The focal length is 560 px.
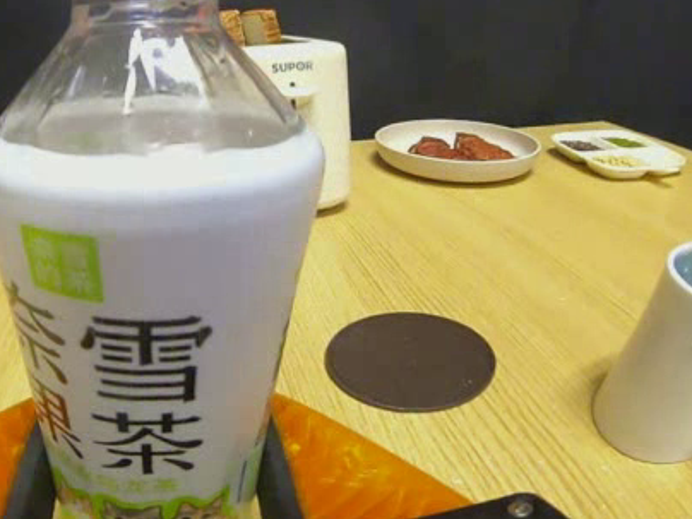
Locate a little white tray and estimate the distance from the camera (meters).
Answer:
(619, 155), 0.648 meters

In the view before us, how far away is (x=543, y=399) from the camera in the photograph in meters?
0.273

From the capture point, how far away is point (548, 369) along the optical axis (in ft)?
0.971

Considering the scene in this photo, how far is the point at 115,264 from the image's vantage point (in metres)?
0.071

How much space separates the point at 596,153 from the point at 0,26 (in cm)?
77.0

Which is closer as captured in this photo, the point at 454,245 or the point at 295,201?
the point at 295,201

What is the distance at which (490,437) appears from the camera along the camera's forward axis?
25.1 centimetres

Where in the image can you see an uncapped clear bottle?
[148, 283]

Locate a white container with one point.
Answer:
[319, 112]

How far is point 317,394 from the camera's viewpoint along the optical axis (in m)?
0.279

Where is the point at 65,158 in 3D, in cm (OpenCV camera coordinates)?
(-3.6, -1.5, 6.5)

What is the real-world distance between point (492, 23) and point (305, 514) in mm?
805

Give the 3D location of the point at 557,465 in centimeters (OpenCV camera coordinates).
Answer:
(10.4, 10.9, 23.0)

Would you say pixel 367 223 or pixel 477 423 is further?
pixel 367 223

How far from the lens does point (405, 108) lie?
0.767 m

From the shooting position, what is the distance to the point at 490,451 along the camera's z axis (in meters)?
0.243

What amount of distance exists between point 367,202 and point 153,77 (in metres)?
0.448

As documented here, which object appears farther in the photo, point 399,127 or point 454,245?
point 399,127

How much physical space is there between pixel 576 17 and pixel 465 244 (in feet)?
1.983

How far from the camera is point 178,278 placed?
7.5 centimetres

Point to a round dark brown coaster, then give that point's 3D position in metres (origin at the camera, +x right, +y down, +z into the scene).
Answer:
[410, 362], at (0.038, 0.064, 0.304)
